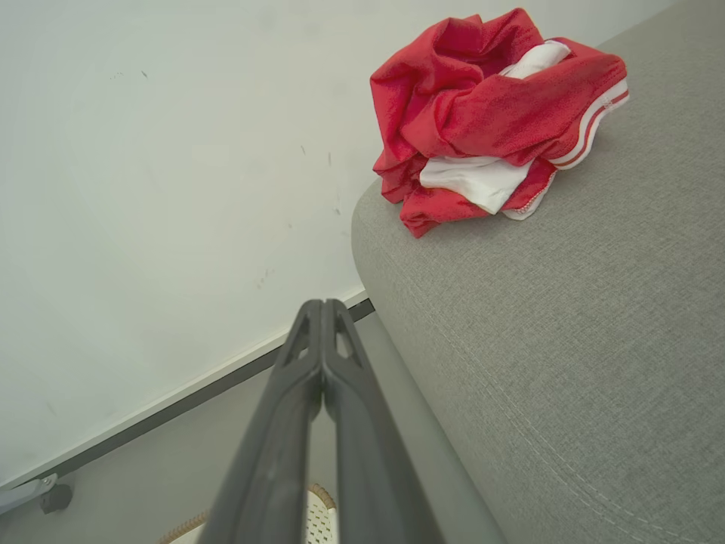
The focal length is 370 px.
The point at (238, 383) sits 817 mm from the camera.
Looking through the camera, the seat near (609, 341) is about 211 mm away.
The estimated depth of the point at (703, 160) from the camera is 259 mm.
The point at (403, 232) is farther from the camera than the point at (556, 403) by 189 mm.
